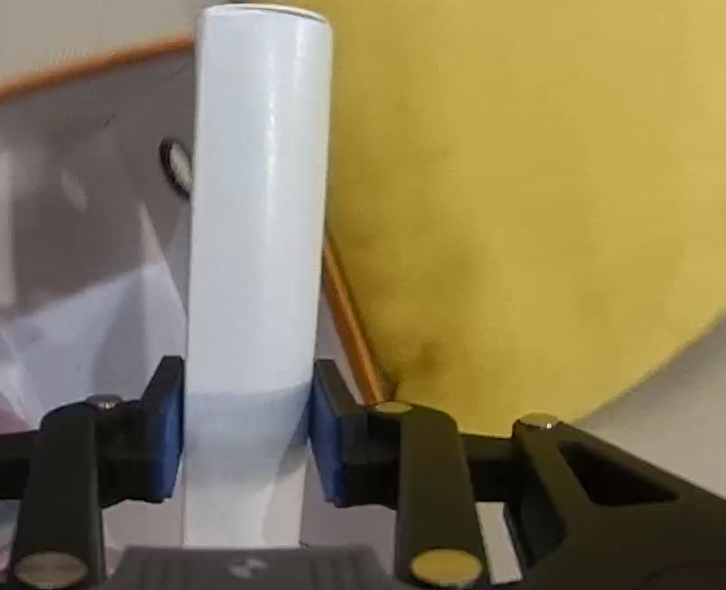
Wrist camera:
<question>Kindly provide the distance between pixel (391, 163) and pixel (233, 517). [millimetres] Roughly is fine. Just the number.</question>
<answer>168</answer>
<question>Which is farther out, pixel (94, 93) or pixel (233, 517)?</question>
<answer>pixel (94, 93)</answer>
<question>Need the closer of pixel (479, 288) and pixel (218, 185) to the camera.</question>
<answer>pixel (218, 185)</answer>
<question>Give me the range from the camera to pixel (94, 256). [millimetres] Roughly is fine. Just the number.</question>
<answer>250</answer>
